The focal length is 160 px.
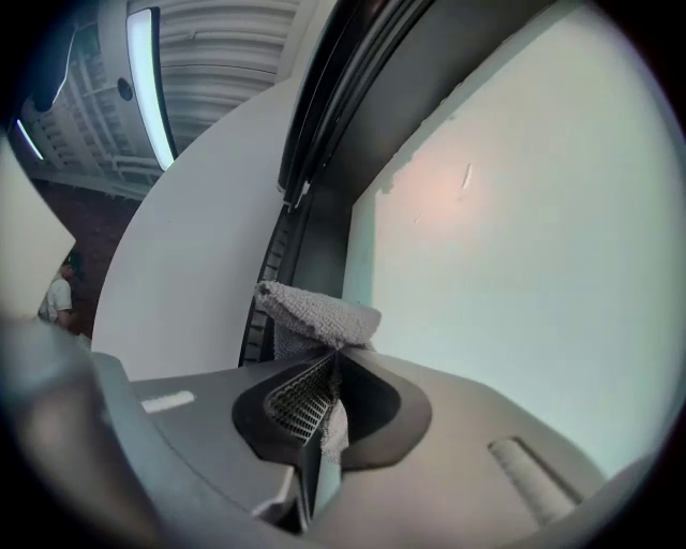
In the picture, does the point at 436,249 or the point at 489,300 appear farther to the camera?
the point at 436,249

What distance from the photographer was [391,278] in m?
0.120

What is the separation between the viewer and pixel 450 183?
3.25 inches

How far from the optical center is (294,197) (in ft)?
0.565

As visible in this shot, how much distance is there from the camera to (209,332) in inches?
7.36

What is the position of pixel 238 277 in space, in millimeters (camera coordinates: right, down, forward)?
(-161, 8, 226)

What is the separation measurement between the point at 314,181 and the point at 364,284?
0.428 feet

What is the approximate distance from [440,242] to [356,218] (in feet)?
0.459

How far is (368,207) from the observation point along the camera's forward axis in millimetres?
184

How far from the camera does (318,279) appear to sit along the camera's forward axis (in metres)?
0.177

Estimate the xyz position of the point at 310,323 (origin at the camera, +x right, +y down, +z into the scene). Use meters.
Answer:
(-0.021, 0.033, 0.101)

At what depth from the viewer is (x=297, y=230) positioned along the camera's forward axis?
181 millimetres

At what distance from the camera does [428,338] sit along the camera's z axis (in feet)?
0.258

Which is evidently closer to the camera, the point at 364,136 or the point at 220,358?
the point at 364,136

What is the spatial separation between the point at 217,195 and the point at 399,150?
0.310 metres

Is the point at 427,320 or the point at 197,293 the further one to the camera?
the point at 197,293

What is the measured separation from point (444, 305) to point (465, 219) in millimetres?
47

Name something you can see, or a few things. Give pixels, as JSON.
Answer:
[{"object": "cloth", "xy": [316, 312]}]
